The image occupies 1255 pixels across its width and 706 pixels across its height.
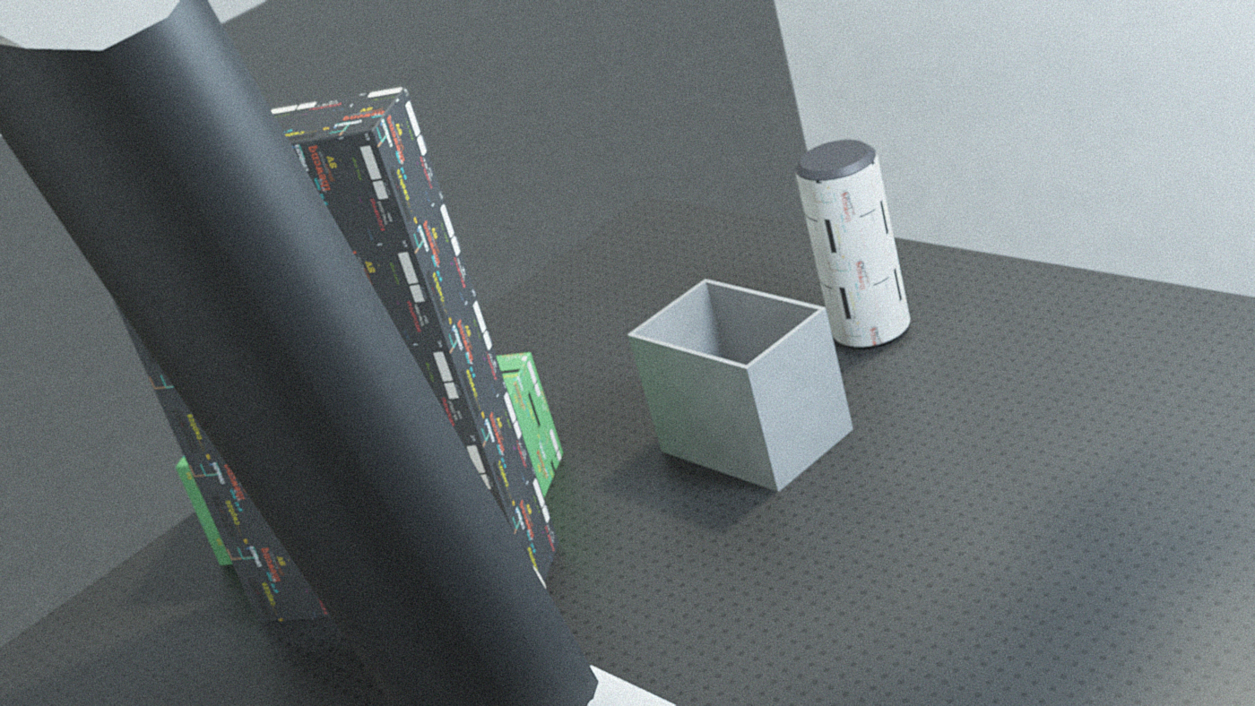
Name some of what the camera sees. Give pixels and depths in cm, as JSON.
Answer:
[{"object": "bin", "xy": [736, 401], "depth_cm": 104.1}]

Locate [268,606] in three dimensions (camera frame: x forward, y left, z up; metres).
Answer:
(1.068, 0.219, -0.155)

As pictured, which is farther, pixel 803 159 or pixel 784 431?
pixel 803 159

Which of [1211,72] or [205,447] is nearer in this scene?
[205,447]

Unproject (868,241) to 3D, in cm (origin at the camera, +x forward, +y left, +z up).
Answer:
(113.2, -15.5, 7.2)

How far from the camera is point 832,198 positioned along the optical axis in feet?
3.66

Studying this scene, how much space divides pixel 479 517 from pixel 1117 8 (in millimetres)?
879

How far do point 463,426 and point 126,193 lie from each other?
0.46 meters

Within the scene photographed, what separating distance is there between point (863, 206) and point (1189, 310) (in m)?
0.22

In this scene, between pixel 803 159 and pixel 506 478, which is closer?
pixel 506 478

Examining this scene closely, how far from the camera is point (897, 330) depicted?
1.17 meters

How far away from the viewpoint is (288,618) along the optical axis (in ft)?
3.51

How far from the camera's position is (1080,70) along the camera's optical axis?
54.40 inches

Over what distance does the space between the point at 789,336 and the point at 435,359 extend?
0.22 metres

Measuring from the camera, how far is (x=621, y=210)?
3.77 meters

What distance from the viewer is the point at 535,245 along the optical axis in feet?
12.22

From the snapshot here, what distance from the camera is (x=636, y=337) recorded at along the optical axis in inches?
42.59

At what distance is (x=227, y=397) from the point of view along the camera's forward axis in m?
0.56
